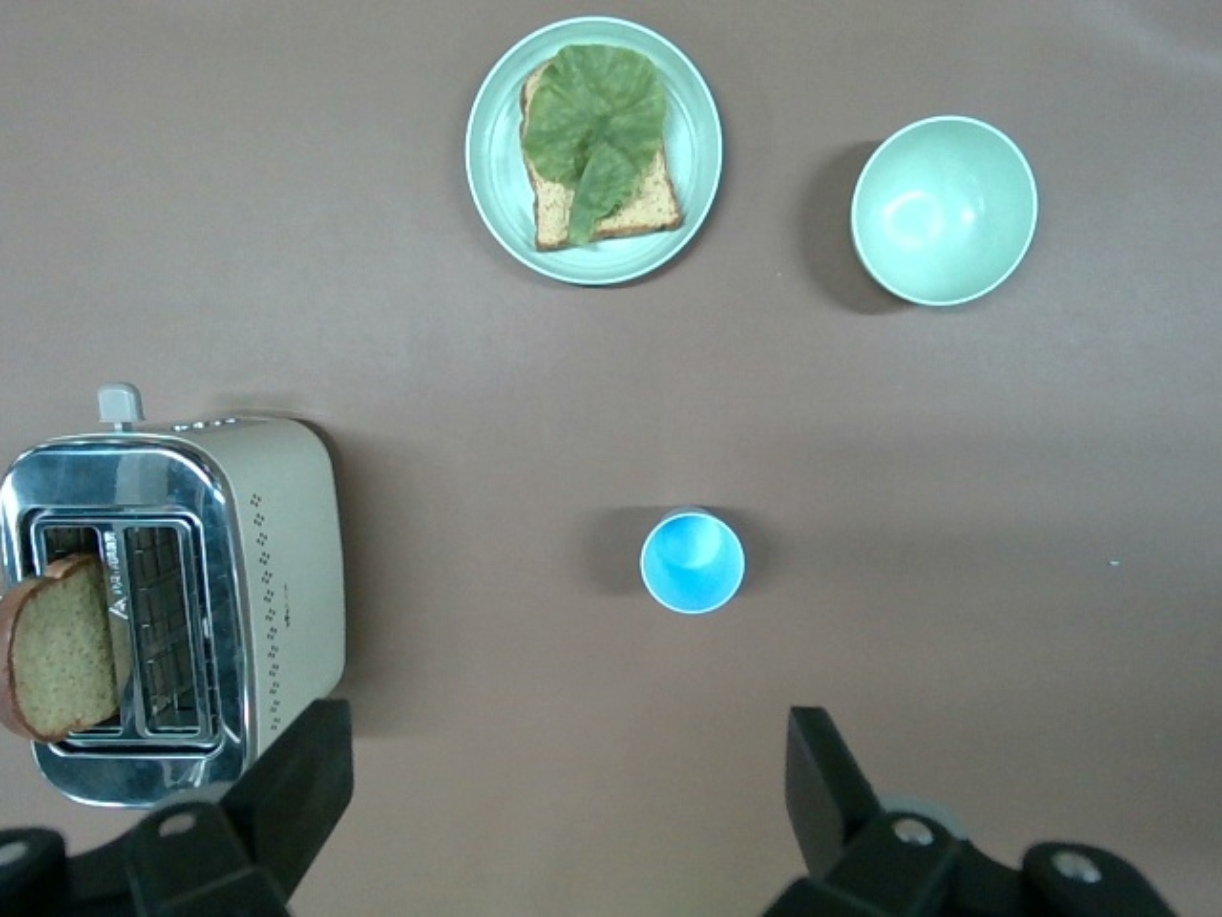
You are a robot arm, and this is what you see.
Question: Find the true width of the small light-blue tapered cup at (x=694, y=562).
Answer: 8.3 centimeters.

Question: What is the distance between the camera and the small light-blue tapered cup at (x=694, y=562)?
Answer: 61.9 centimeters.

